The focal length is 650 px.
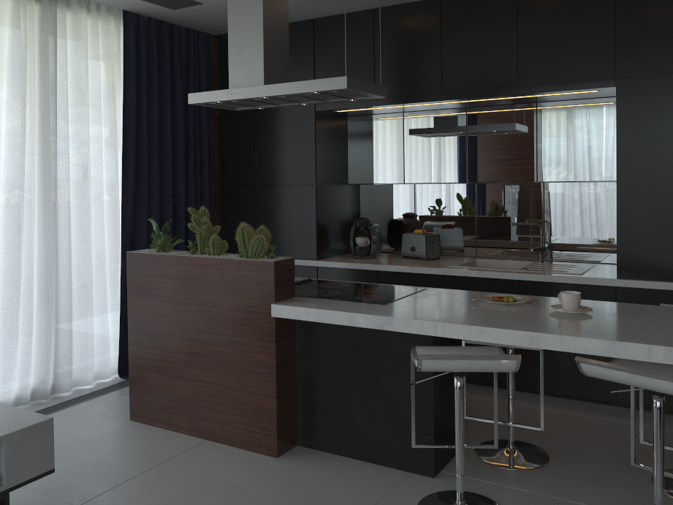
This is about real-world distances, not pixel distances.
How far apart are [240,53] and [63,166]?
146 centimetres

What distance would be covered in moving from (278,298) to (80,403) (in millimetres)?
1704

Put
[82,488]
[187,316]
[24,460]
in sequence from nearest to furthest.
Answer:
[24,460] → [82,488] → [187,316]

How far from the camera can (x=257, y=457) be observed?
10.7 feet

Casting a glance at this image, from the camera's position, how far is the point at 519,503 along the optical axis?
2794 mm

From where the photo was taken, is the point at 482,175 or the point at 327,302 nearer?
the point at 327,302

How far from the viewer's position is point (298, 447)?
11.1 feet

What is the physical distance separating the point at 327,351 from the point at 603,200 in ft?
7.70

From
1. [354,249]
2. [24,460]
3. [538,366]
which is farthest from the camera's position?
[354,249]

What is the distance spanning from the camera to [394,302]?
3.13 m

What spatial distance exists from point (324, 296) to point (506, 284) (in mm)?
1396

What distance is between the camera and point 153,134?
183 inches

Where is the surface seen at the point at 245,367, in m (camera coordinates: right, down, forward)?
(-0.45, 0.57, 3.29)

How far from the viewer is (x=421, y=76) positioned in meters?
4.25

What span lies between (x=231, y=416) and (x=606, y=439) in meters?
1.93

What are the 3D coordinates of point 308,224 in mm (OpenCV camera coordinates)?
(-214, -209, 4835)

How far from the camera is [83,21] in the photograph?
13.5ft

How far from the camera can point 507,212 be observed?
15.6ft

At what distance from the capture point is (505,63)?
396 cm

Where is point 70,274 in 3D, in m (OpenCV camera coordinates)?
(-1.72, 0.14, 4.18)

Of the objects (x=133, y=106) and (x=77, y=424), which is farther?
(x=133, y=106)

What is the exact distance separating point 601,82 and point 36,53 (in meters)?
3.43

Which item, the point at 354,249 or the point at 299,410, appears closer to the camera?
the point at 299,410
